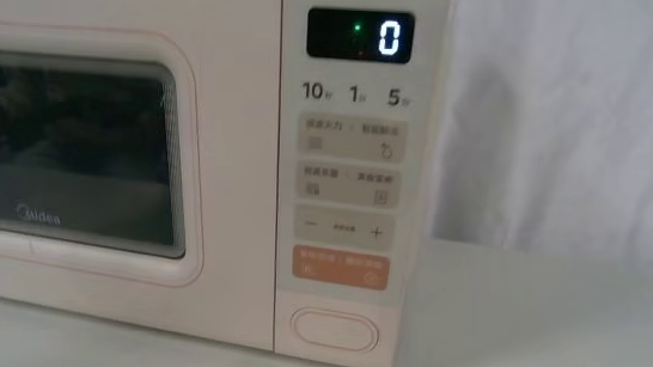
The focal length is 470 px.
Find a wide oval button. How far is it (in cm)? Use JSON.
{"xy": [334, 331], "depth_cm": 30.8}
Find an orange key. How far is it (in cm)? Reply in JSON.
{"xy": [342, 267], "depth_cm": 28.6}
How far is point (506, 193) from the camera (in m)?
0.583
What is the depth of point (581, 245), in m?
0.583
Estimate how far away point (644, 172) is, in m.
0.538
